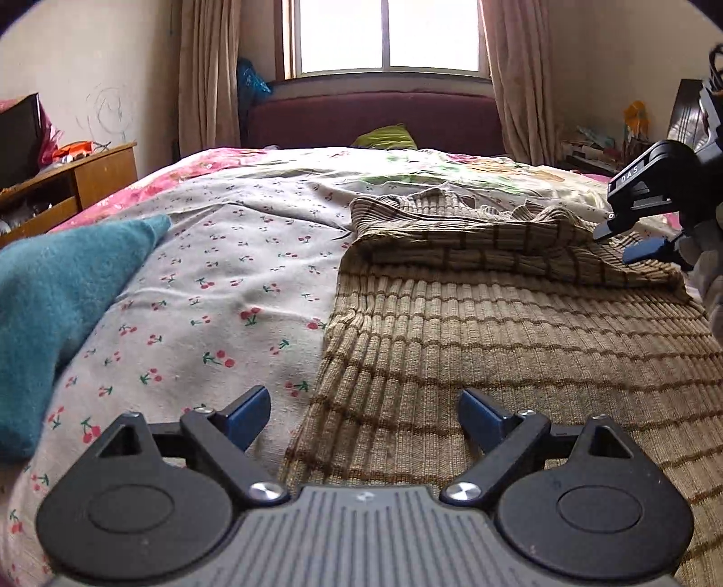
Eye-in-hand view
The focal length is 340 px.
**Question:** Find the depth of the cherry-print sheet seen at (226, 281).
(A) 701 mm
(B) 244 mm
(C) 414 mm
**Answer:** B

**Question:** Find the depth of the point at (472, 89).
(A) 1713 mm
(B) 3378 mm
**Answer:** A

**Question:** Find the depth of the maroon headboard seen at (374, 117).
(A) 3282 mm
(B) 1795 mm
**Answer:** B

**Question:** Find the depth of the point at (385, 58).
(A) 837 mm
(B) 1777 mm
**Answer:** B

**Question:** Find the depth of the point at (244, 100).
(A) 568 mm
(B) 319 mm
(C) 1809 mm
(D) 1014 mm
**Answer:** C

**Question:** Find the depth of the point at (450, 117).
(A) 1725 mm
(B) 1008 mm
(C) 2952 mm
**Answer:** A

